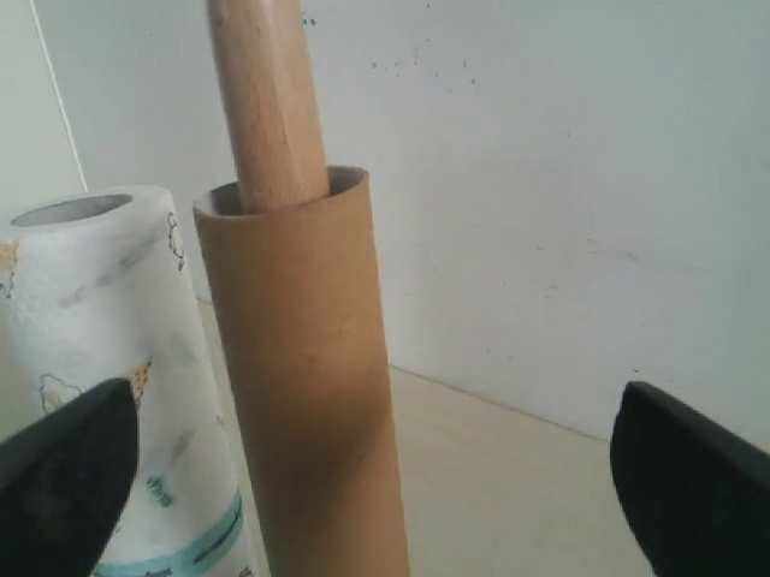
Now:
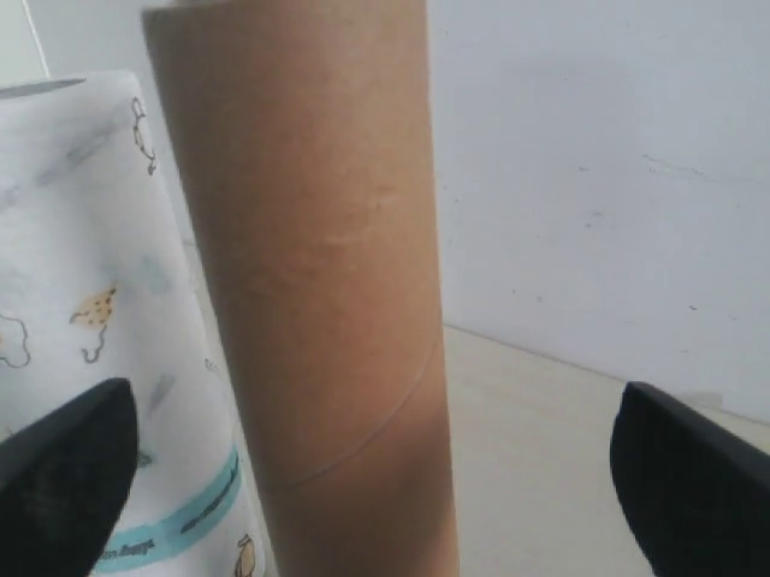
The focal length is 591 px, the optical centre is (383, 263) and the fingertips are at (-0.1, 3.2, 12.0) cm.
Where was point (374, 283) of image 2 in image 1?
[339, 377]
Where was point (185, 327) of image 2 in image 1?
[202, 390]
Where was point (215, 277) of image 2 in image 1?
[234, 373]
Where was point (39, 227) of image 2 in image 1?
[98, 317]
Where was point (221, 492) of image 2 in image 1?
[227, 529]
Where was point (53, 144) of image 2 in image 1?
[111, 255]
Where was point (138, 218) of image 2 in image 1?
[170, 305]
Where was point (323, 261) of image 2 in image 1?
[304, 365]
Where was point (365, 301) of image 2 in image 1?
[333, 389]
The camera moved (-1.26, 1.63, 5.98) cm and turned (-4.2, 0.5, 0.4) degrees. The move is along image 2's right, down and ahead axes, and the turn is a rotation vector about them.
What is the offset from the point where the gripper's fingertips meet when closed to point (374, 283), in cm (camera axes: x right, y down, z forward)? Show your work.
In image 1: (339, 377)
Lens distortion: small
Corrected for the turn = (339, 377) rotated by (4.2, -0.5, -0.4) degrees = (335, 333)
Disparity in y = 333 - 283 = 50 px
Pixels from centre = 333 - 263 = 70 px
Depth = (focal length * move down - pixels from centre * move ahead) / disparity = (591 * 1.63 - 70 * 5.98) / 50 = (963.33 - 418.6) / 50 = 544.73 / 50 = 10.9 cm
Right of the camera = (x - centre x) * depth / focal length = (374 - 383) * 10.9 / 591 = -0.2 cm
Down from the camera = (y - centre y) * depth / focal length = (283 - 263) * 10.9 / 591 = 0.4 cm
Offset = (right, down, depth) - fingertips = (-0.2, 0.4, 10.9) - (-0.1, 3.2, 12.0) = (-0.1, -2.8, -1.1) cm
Between the fingers? no
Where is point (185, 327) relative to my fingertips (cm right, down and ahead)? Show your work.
In image 1: (202, 390)
Lens distortion: small
Corrected for the turn = (202, 390) rotated by (4.2, -0.5, -0.4) degrees = (199, 347)
Disparity in y = 347 - 327 = 20 px
Pixels from centre = 347 - 263 = 84 px
Depth = (focal length * move down - pixels from centre * move ahead) / disparity = (591 * 1.63 - 84 * 5.98) / 20 = (963.33 - 502.32) / 20 = 461.01 / 20 = 23.1 cm
Right of the camera = (x - centre x) * depth / focal length = (185 - 383) * 23.1 / 591 = -7.7 cm
Down from the camera = (y - centre y) * depth / focal length = (327 - 263) * 23.1 / 591 = 2.5 cm
Offset = (right, down, depth) - fingertips = (-7.7, 2.5, 23.1) - (-0.1, 3.2, 12.0) = (-7.6, -0.7, 11.1) cm
Between the fingers? no
